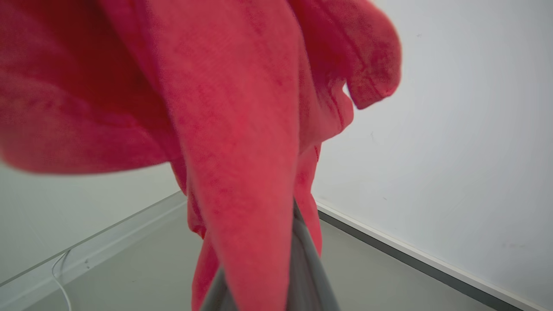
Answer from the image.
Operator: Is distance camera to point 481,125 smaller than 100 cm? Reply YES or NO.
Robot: YES
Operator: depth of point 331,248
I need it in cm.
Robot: Estimated at 69.1 cm.
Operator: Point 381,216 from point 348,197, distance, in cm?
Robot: Roughly 11.8 cm.
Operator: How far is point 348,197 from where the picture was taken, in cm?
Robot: It's roughly 72.9 cm from the lens.
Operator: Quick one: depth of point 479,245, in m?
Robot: That's 0.501 m.
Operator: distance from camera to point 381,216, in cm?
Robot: Around 66.8 cm.
